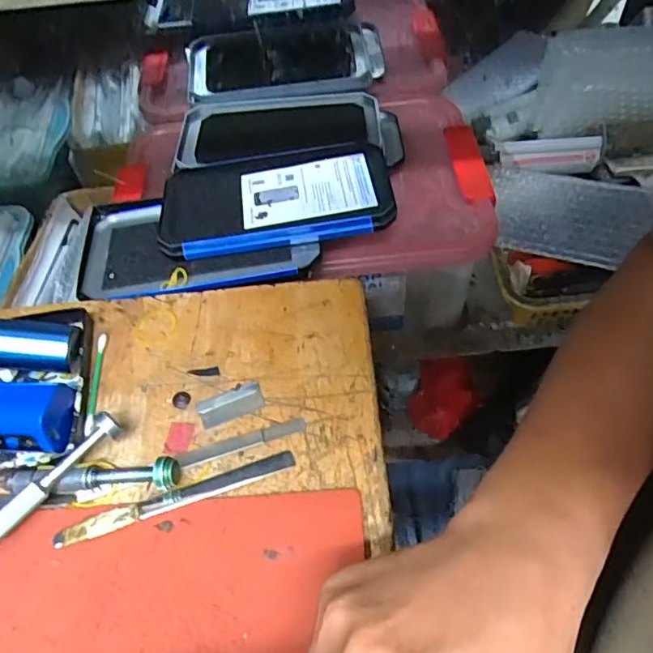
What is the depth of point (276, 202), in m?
0.42
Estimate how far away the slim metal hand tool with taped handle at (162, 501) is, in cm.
29.9
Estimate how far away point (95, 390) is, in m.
0.34
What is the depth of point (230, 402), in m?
0.33
